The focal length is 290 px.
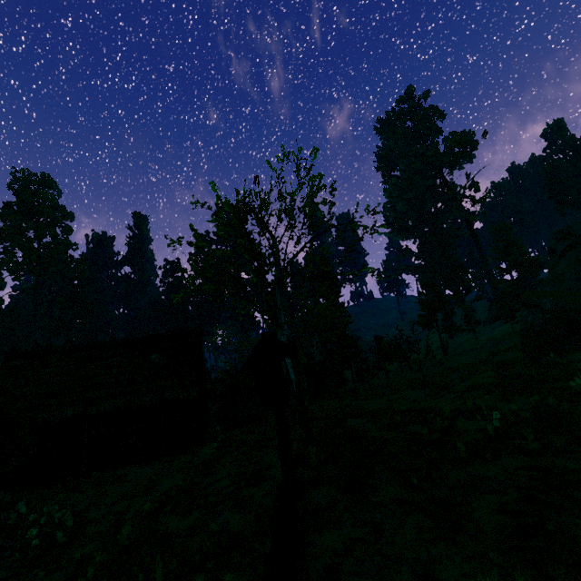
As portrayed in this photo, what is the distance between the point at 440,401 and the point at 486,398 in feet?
6.86

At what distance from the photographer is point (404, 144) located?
7319 cm

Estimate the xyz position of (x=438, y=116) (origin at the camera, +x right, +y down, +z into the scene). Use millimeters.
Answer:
(35896, -42302, 70688)

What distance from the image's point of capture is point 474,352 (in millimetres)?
36000

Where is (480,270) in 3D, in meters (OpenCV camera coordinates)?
(52.21, -5.61, 79.75)

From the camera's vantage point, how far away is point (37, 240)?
197 ft

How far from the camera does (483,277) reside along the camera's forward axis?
3113 inches

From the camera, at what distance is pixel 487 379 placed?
18875mm

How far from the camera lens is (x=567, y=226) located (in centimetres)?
3441

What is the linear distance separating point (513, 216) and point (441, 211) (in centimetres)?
2020

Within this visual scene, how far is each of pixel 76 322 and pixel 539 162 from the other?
123 m

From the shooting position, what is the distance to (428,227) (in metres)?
70.7

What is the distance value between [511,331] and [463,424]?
3507cm

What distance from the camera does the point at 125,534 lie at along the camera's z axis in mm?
8008

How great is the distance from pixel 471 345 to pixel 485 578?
43.6 m

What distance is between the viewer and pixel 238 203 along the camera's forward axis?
643 inches

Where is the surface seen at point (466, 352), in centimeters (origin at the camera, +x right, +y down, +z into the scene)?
(2271, 804, 3756)
